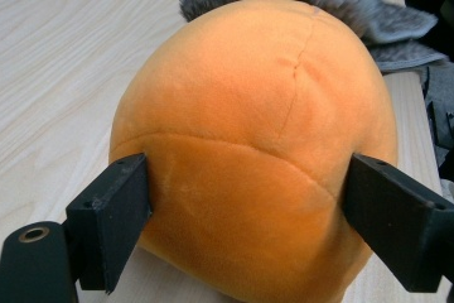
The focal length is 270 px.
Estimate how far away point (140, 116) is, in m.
0.091
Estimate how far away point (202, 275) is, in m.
0.095
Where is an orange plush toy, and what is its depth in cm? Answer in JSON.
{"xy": [254, 104], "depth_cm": 8.1}
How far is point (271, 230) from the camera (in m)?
0.082
